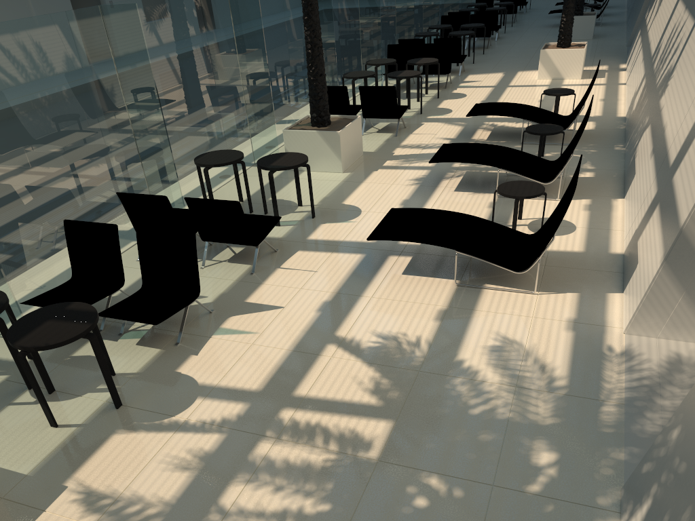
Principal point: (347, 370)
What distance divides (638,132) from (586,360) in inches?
218

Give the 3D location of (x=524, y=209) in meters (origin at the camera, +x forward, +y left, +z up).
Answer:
(7.85, -2.35, 2.13)

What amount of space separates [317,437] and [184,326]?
2.26 meters

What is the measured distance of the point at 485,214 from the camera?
25.7ft

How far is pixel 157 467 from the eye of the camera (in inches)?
173

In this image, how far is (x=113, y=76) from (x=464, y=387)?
561cm

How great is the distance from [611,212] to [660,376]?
354 centimetres

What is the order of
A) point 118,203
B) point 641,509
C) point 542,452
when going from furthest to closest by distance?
point 118,203 > point 542,452 > point 641,509

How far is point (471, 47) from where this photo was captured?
743 inches

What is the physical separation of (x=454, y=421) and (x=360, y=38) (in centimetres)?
1235

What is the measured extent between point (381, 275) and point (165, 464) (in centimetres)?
332

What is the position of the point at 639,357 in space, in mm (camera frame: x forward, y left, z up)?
(5067, -2502, 109)

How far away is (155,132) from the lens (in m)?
7.33

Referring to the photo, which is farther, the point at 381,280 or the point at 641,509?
the point at 381,280

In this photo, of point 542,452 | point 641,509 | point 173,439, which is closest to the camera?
point 641,509

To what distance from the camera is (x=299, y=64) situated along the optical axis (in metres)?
11.3

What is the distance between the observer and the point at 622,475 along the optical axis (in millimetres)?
4014

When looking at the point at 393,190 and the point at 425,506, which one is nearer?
the point at 425,506

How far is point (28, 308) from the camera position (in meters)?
6.39

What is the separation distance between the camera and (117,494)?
4.19 meters

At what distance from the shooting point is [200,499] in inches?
161

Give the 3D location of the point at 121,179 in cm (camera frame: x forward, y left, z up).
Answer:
(739, 282, 239)
